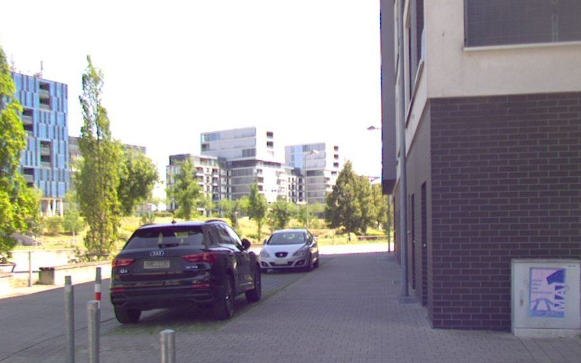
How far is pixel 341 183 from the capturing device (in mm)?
64145

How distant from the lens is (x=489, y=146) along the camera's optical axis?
831cm

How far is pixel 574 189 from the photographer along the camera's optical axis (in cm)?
803

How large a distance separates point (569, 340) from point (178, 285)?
17.5 ft

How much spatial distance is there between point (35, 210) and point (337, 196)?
4608 centimetres

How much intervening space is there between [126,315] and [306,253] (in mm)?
12380

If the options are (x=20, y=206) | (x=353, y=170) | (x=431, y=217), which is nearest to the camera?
(x=431, y=217)

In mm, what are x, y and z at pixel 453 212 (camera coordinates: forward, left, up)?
(8386, -2145, -395)

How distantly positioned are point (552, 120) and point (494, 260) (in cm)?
189

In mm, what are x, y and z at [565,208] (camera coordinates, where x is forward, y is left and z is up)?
(8065, -3504, -346)

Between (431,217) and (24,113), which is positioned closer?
(431,217)

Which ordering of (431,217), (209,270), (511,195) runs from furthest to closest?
(209,270)
(431,217)
(511,195)

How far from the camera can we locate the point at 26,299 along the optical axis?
16247 millimetres

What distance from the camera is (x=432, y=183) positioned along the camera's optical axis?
28.8 ft

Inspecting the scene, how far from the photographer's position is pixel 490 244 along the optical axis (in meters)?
8.20

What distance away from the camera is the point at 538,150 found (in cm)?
820

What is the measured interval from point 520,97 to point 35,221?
1546 centimetres

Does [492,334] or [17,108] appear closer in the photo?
[492,334]

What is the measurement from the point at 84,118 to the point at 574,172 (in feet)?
70.8

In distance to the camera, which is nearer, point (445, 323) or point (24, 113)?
point (445, 323)

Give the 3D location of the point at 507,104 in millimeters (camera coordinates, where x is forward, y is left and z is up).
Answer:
(8314, -2802, 956)

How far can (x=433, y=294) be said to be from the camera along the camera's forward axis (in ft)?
28.6

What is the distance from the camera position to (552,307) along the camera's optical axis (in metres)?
7.65
